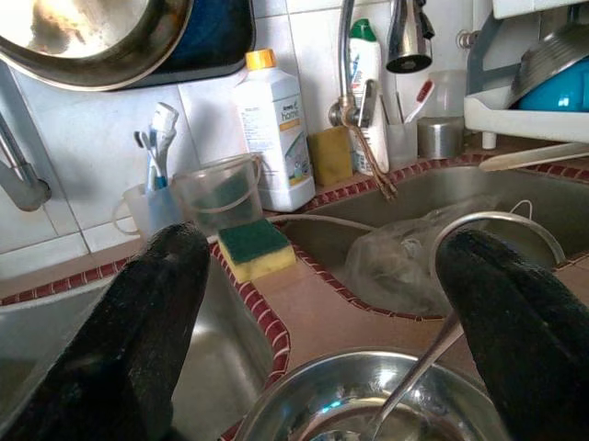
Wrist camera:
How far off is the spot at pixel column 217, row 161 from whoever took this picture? Around 564mm
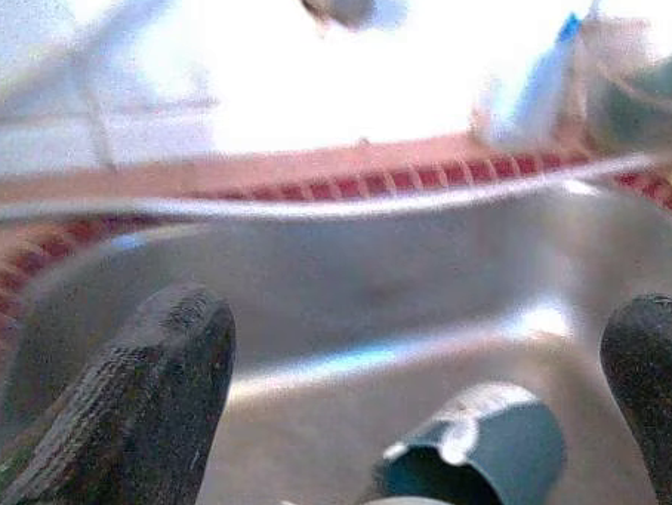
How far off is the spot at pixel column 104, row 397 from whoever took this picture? Around 67mm
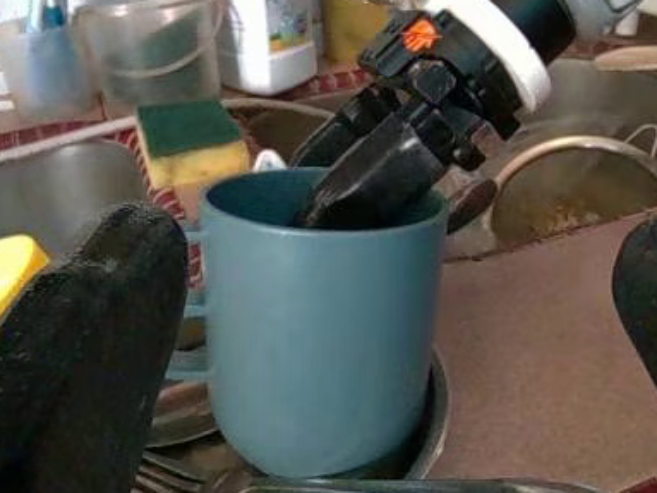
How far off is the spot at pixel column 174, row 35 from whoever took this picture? Around 542mm
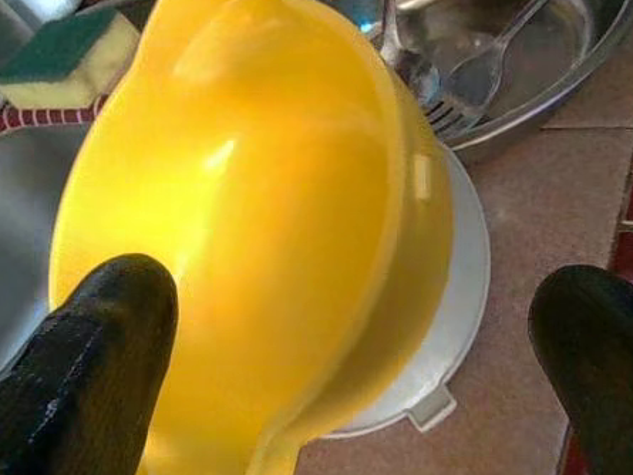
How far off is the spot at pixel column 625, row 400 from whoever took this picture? Around 74mm
